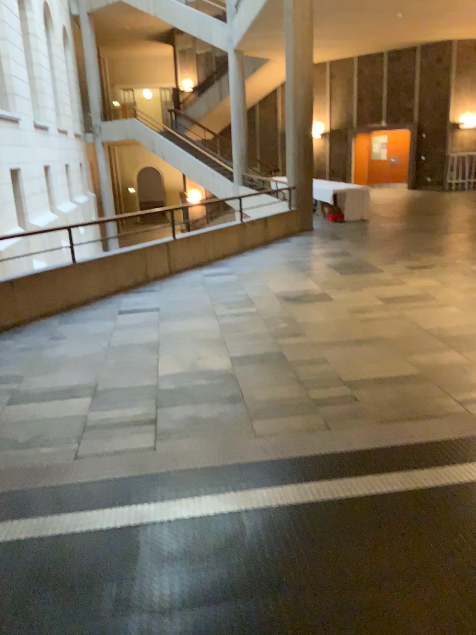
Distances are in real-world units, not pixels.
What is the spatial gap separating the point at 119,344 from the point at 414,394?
8.36 feet

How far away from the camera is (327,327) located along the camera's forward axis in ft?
16.0

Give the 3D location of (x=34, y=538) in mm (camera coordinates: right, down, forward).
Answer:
(-893, 1005, 2326)

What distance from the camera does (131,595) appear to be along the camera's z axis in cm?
195

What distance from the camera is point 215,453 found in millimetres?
2947

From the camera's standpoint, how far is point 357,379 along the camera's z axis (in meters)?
3.83

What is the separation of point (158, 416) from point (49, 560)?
4.34ft

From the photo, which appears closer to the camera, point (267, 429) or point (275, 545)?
point (275, 545)

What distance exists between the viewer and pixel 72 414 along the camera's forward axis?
3.52m

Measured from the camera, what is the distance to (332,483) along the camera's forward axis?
2596mm

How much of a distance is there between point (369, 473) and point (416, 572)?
2.26 ft

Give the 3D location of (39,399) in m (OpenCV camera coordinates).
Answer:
(-1.41, 0.63, 3.75)

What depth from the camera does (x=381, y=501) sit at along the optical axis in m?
2.44

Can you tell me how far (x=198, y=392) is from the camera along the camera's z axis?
3756 millimetres

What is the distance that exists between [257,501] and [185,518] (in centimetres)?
35

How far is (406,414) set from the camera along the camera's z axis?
3.29 meters

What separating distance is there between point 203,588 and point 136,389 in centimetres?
202

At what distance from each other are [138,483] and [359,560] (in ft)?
3.87

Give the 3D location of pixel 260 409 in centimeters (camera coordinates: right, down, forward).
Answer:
(15, 65, 346)
